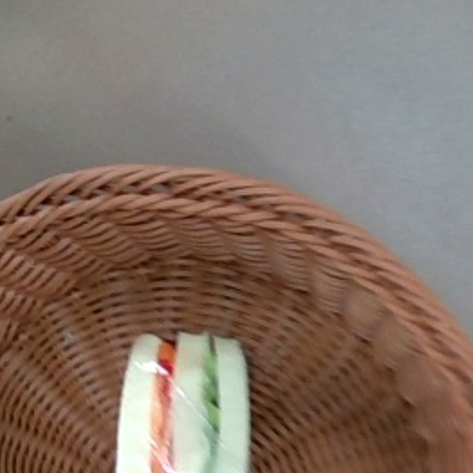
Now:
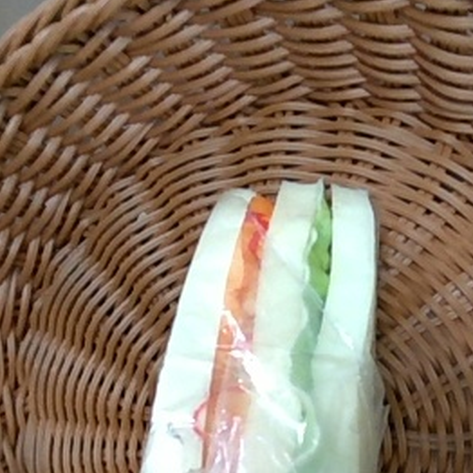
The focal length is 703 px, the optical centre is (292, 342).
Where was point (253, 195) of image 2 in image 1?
[158, 342]
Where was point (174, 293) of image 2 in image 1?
[92, 390]
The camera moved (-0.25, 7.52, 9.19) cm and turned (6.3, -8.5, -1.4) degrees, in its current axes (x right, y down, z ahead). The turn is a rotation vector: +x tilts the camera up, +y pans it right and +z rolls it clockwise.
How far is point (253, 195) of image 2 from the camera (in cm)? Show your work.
In image 1: (158, 342)
Lens distortion: small
Without the rotation = (158, 342) rotated by (-6.3, 8.5, 1.4) degrees = (263, 417)
Shift in y = 417 − 195 = 222 px
Pixels from centre = 417 − 342 = 75 px
Depth = (focal length × move down − pixels from centre × move ahead) ÷ shift = (703 × 7.52 − 75 × 9.19) ÷ 222 = (5286.56 − 689.25) ÷ 222 = 4597.31 ÷ 222 = 20.7 cm
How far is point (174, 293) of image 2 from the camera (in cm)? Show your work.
In image 1: (92, 390)
Lens distortion: small
Without the rotation = (92, 390) rotated by (-6.3, 8.5, 1.4) degrees = (197, 462)
Shift in y = 462 − 293 = 169 px
Pixels from centre = 462 − 342 = 120 px
Depth = (focal length × move down − pixels from centre × move ahead) ÷ shift = (703 × 7.52 − 120 × 9.19) ÷ 169 = (5286.56 − 1102.8) ÷ 169 = 4183.76 ÷ 169 = 24.8 cm
